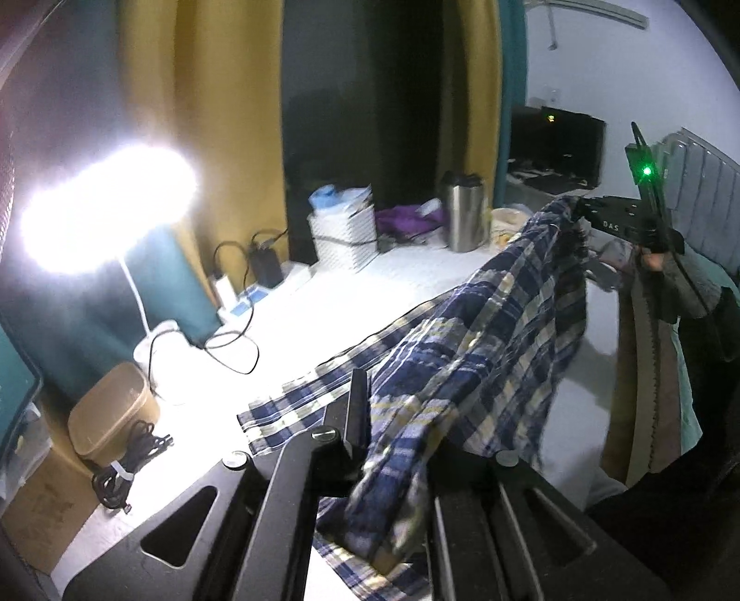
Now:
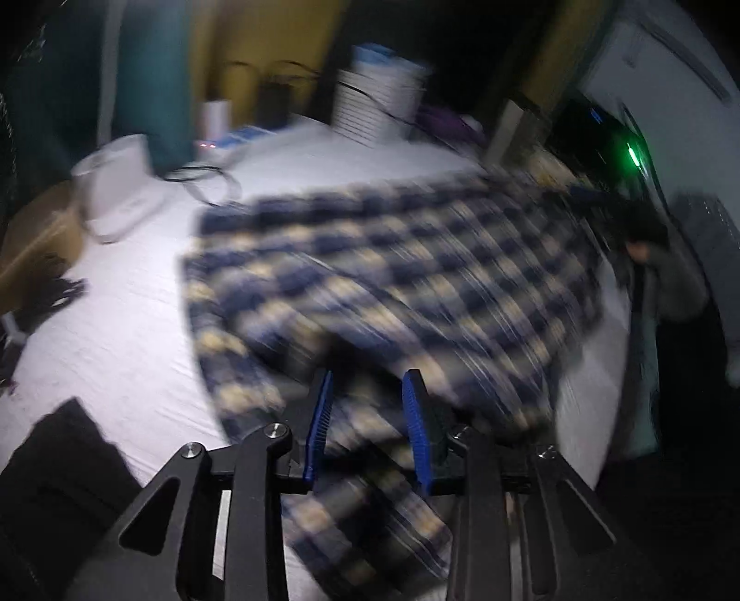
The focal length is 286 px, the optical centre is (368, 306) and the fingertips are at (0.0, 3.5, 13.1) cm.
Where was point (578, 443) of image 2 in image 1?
[566, 468]
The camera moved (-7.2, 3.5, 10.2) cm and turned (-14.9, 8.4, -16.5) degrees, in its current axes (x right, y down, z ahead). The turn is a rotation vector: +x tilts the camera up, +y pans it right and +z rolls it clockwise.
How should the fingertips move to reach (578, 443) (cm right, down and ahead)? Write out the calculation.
In image 1: (566, 468)
Lens distortion: too large to triangulate
Depth ≈ 18.8 cm
Right of the camera ≈ 19.6 cm
Down from the camera ≈ 12.7 cm
Offset = (right, down, depth) - fingertips = (19.6, 12.7, 18.8) - (0.0, 3.5, 13.1) = (19.6, 9.2, 5.7) cm
Between the fingers? no
